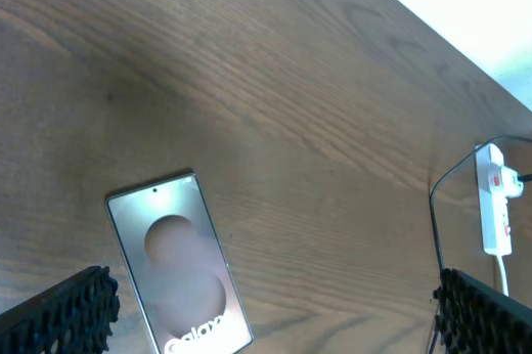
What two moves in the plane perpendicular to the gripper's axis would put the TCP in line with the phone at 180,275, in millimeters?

Shift 86 mm to the left and 130 mm down.

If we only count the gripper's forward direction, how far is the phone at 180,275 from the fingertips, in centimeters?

Something like 14.0 cm.

